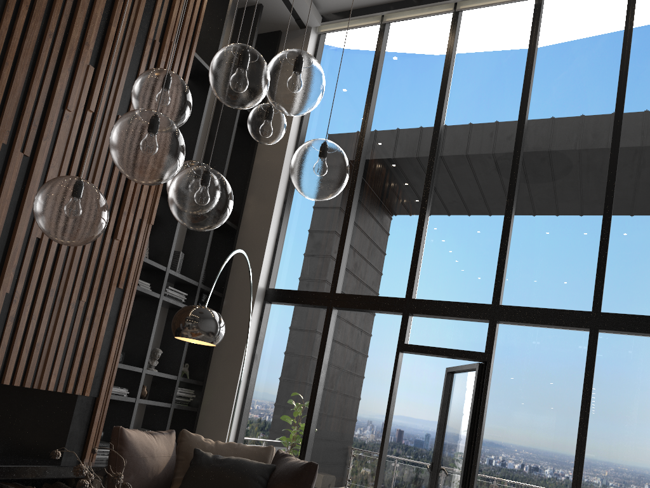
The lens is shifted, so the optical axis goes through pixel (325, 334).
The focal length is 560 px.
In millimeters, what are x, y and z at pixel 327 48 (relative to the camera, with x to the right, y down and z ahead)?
(35, -3538, 6882)

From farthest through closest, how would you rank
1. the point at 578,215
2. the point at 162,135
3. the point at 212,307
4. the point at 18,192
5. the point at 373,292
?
the point at 212,307, the point at 373,292, the point at 578,215, the point at 18,192, the point at 162,135

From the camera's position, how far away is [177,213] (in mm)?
2008

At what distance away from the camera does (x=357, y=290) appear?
5.99 meters

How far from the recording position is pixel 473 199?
565cm

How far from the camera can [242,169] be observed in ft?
21.8

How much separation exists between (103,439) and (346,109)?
4.55 meters

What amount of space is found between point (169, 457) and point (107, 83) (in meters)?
3.01

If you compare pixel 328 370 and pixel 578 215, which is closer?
pixel 578 215

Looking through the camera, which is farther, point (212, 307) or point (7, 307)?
point (212, 307)

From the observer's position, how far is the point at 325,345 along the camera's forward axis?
5.89 meters

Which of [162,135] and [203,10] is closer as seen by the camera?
[162,135]

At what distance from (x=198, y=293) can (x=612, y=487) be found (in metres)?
4.33

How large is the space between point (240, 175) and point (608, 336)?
435 cm

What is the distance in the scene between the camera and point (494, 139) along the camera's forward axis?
5.69 m

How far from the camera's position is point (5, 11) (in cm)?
372

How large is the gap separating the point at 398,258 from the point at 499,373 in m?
1.60

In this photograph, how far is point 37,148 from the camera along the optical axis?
402 cm

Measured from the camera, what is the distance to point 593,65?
5415mm

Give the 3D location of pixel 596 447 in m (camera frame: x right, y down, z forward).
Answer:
(2.30, 0.95, 4.71)

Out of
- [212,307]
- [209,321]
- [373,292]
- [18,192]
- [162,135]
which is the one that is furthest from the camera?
[212,307]

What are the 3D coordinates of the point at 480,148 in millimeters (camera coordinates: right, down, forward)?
(1609, -1920, 5735)

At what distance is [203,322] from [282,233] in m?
3.46
